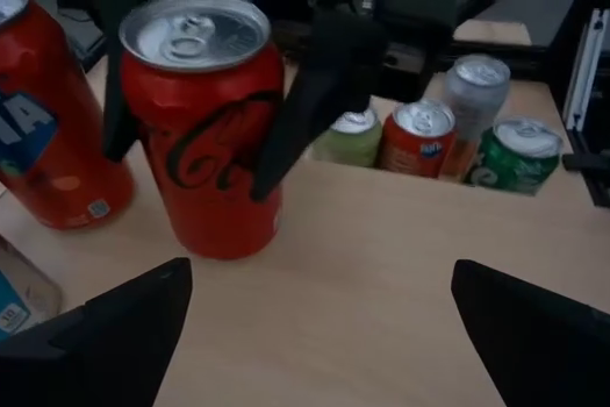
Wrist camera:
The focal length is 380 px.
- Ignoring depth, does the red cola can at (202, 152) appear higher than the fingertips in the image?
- Yep
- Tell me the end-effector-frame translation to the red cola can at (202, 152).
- Left by 4.5cm; up by 2.7cm; forward by 5.1cm
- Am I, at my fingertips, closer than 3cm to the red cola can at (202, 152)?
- Nope
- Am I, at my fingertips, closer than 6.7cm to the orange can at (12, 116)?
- Nope
